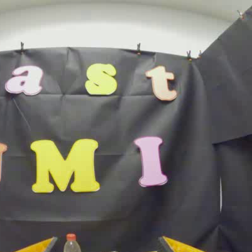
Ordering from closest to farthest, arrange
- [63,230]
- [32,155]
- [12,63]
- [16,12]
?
[63,230], [32,155], [12,63], [16,12]

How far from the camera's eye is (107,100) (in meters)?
1.18

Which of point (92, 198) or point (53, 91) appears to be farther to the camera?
point (53, 91)

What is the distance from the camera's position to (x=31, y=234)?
795 mm

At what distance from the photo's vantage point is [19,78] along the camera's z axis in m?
1.08

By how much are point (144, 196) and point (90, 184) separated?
0.989 feet

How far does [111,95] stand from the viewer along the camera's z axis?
120.1cm

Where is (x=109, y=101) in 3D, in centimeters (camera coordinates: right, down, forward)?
(-9.4, -16.7, 118.3)

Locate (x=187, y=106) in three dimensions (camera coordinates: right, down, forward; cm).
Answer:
(38.4, -14.8, 124.0)

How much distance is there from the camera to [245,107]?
922 mm

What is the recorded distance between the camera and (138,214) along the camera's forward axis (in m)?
1.00

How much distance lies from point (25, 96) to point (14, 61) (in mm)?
336

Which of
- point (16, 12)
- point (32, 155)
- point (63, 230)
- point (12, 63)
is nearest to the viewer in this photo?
point (63, 230)

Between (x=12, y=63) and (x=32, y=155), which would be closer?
(x=32, y=155)

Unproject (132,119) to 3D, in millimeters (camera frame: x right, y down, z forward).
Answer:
(36, -42, 1171)

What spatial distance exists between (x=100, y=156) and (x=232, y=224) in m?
0.88

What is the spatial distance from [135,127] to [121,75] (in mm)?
407

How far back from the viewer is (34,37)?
1245 mm

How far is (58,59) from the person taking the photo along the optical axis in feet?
3.90

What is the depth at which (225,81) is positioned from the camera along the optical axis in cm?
106.0

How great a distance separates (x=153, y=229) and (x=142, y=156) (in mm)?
488

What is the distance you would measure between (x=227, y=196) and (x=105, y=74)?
3.664 ft

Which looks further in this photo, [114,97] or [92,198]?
[114,97]
